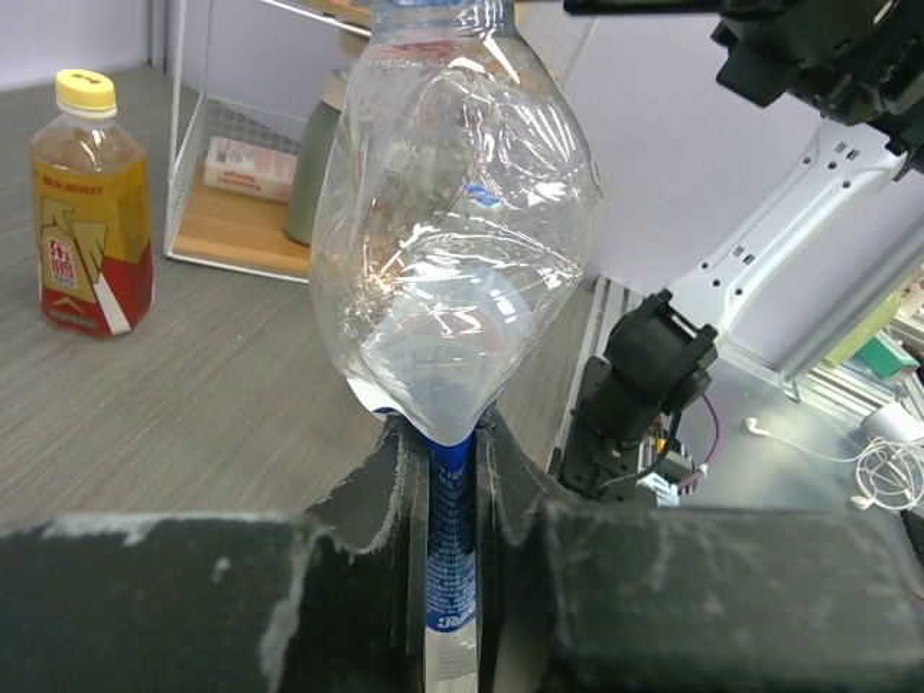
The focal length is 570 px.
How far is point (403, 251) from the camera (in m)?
0.097
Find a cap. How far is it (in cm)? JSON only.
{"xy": [84, 93], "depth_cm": 33.1}
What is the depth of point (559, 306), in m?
0.109
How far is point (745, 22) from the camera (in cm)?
19.4
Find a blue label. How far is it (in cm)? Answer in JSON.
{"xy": [451, 540], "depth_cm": 12.1}
